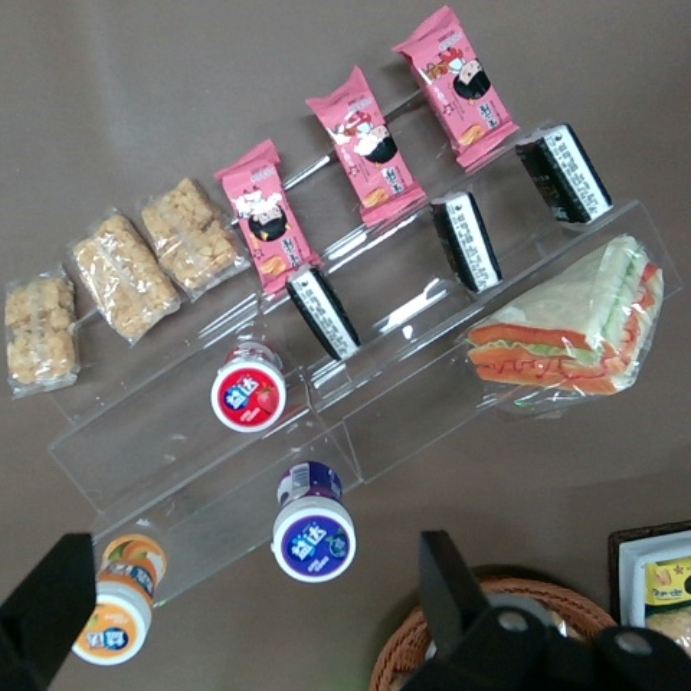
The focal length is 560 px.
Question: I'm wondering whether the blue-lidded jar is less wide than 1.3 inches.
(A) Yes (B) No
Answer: B

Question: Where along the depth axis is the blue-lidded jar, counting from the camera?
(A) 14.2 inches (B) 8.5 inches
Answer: A

